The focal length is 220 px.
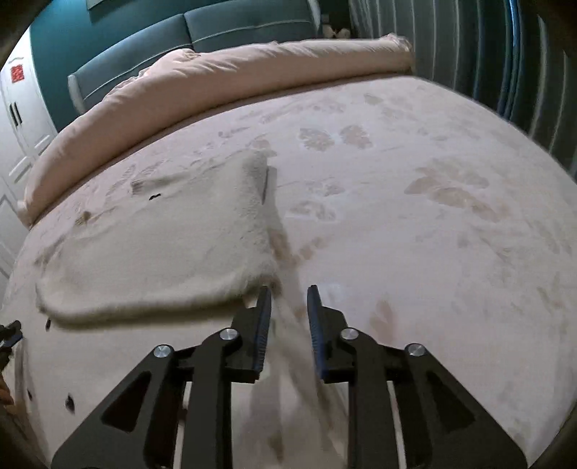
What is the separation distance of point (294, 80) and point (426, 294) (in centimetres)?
66.2

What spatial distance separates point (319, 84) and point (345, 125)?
1.191 ft

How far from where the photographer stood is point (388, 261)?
0.525 feet

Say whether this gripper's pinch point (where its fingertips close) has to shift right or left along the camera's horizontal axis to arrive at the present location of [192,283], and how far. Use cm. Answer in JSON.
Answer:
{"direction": "left", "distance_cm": 7.6}

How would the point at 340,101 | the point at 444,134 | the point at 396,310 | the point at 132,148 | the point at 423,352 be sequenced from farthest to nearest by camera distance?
the point at 132,148 > the point at 340,101 > the point at 444,134 > the point at 396,310 > the point at 423,352

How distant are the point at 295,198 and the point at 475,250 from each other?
0.185m

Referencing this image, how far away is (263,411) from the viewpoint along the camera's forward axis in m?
0.103

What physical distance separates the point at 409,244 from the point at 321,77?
2.128ft

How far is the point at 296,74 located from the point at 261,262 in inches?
25.02

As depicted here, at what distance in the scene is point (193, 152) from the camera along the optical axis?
0.353 m

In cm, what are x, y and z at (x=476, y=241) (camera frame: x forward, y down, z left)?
(15.2, 0.6, -17.4)

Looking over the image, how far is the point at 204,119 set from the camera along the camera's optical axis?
481 mm

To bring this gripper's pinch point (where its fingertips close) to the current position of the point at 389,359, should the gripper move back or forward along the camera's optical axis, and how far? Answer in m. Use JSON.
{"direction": "back", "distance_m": 0.063}

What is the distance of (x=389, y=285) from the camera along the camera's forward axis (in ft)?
0.482

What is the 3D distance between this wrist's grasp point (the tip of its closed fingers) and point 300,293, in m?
0.029

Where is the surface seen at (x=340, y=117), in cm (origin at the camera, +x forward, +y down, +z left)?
(35.6, -21.3, -9.4)

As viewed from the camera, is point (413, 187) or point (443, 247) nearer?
point (443, 247)

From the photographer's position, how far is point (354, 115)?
0.355m

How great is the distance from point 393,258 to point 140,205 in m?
0.310

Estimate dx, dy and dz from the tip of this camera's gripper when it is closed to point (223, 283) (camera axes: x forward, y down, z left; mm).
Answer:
(21, -2, 47)

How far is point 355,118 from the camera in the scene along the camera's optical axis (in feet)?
1.140

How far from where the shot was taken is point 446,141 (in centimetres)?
27.1

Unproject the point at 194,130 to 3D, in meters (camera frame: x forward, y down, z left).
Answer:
(0.440, -0.241, 0.217)

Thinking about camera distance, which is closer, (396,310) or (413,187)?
(396,310)

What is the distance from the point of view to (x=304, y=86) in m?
0.560

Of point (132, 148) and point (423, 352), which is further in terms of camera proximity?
point (132, 148)

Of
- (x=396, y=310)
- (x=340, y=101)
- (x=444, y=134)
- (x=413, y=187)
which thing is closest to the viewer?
(x=396, y=310)
